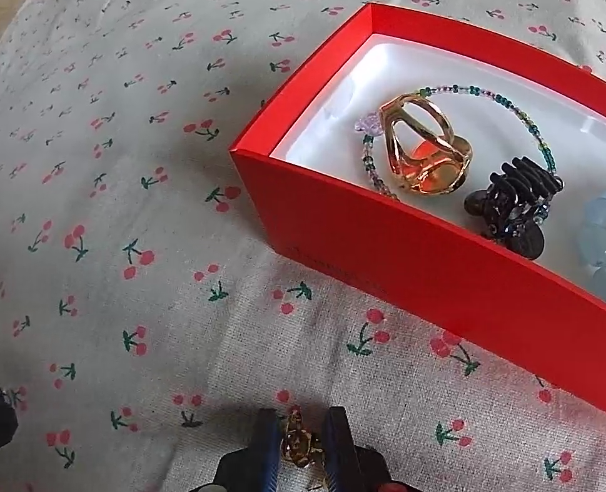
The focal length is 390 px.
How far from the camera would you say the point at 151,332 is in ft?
0.42

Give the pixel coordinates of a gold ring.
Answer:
[419, 150]

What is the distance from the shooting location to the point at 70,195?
167mm

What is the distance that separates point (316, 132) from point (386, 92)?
0.03 metres

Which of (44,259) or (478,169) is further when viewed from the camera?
(44,259)

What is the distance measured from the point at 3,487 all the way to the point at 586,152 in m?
0.27

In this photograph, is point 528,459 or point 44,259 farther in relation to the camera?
point 44,259

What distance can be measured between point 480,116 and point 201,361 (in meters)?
0.12

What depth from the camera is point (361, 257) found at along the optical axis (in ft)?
0.35

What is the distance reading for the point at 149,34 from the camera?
0.24m

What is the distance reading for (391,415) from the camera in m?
0.11

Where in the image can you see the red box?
(426,271)

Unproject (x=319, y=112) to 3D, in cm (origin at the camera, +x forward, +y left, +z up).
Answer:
(12.0, -0.5, 4.4)

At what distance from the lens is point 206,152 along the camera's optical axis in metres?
0.17

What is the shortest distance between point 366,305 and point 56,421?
0.13m

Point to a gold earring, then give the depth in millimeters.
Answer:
(297, 442), 107 millimeters

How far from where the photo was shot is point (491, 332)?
0.327 feet

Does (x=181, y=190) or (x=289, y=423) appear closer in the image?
(x=289, y=423)

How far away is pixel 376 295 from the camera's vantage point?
125 millimetres

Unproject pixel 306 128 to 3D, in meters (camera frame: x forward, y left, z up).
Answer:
(0.116, -0.001, 0.037)
